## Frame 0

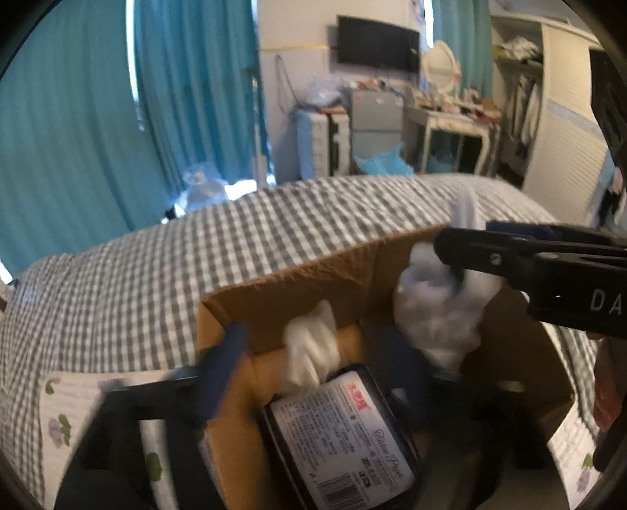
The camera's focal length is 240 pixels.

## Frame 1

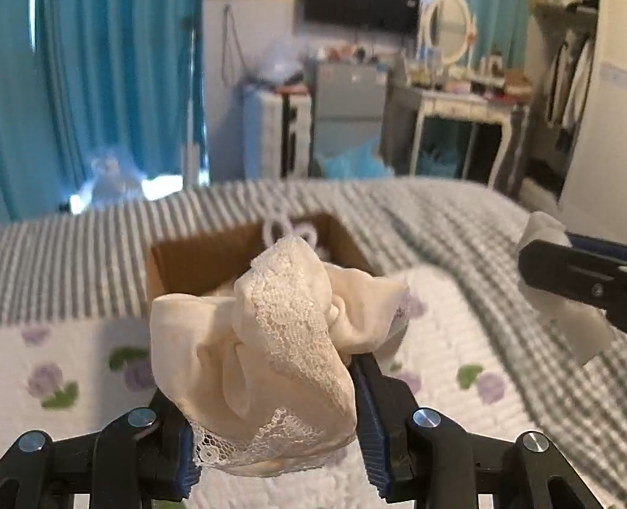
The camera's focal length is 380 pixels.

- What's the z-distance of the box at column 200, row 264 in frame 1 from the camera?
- 416 millimeters
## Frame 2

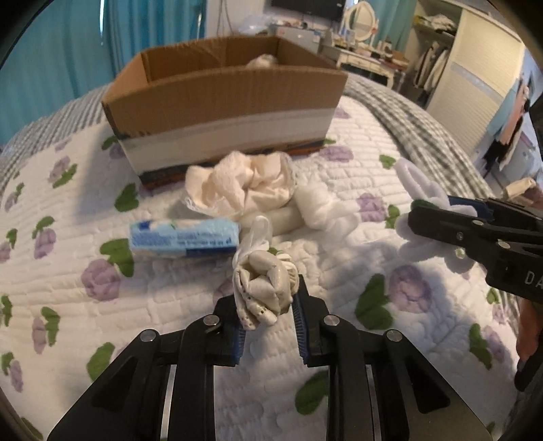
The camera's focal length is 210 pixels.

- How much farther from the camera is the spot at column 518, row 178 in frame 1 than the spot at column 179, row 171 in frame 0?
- 737 millimeters
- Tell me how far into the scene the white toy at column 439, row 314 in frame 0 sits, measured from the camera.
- 166 millimeters
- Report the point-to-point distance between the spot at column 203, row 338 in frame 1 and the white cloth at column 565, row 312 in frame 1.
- 141 millimeters
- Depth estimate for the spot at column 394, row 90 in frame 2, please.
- 1643 millimeters
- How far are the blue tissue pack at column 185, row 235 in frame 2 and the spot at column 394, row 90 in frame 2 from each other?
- 2619 millimeters
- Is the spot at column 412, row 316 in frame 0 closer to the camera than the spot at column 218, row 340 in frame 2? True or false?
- False
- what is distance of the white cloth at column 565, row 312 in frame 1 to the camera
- 131 millimeters
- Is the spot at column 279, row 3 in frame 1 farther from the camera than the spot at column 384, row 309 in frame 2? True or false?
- True
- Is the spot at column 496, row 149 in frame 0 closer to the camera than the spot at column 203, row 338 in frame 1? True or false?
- False
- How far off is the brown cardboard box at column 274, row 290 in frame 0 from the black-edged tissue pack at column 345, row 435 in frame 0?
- 110 millimeters
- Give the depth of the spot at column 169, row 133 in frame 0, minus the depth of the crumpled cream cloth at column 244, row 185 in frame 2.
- 1294 millimeters
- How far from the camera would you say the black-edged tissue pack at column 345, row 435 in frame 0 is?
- 127 millimeters
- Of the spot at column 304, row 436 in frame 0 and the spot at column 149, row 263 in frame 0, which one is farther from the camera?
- The spot at column 149, row 263 in frame 0
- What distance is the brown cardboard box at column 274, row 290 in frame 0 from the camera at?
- 161 millimeters
